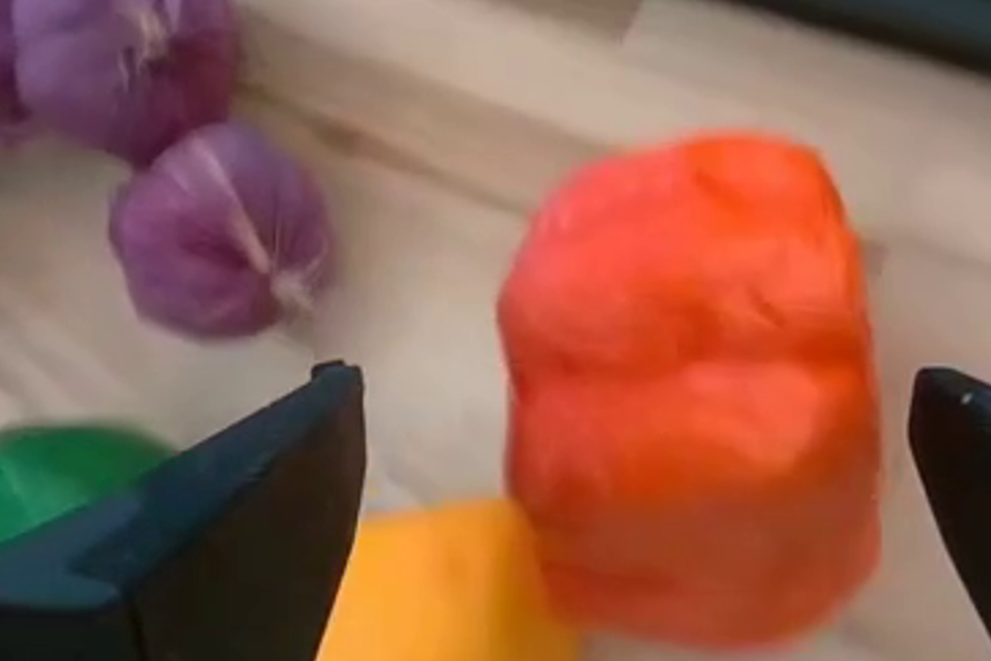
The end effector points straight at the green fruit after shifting 0.12 metres to the left and 0.05 metres down.
